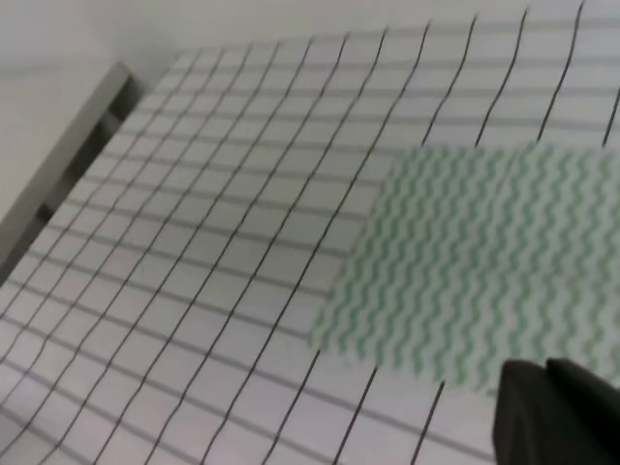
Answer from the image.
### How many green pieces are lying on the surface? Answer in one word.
One

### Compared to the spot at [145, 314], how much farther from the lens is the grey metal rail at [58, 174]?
28.0 cm.

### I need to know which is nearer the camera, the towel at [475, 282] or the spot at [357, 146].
The towel at [475, 282].

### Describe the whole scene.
A pale surface with a pattern of dark crossing lines fills most of the view, and a flat green cloth lies on it toward the right. A long grey bar runs along the upper left edge, and a dark part, probably the gripper, shows at the lower right. The picture is a little blurry.

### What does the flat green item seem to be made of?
Fabric

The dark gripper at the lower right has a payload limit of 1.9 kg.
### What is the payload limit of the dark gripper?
1.9 kg

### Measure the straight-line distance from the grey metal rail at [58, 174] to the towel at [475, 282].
61.1 cm.

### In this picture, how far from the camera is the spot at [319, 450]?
37.9 cm.

